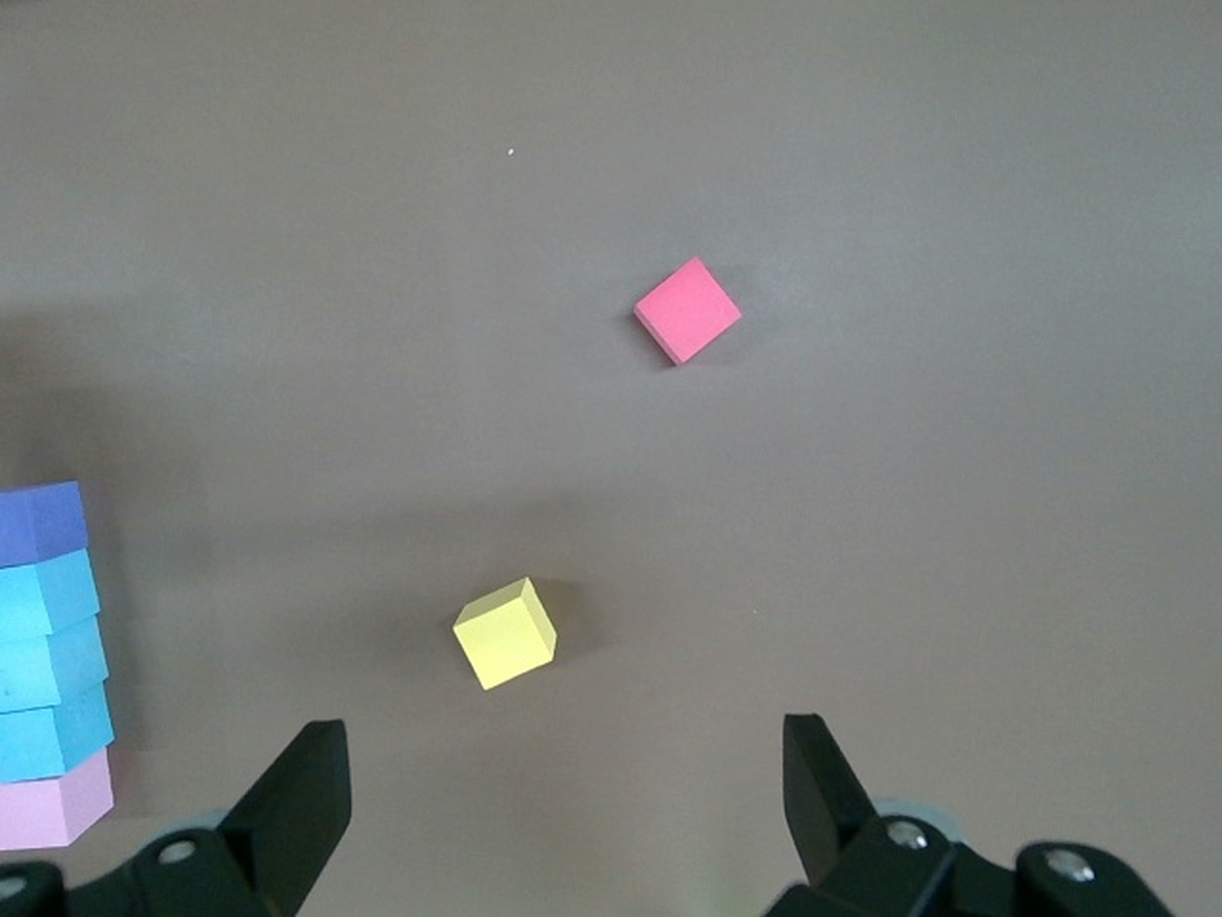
1. what is distance of the light blue block at (44, 669) to the camera
Give it in centimeters.
~59.9 cm
2. Tell me if the yellow cube is wider than 4 cm. (Y/N)
Y
3. How far does the yellow cube lie from the point of view of this shot? Give it in centimeters.
~59.8 cm
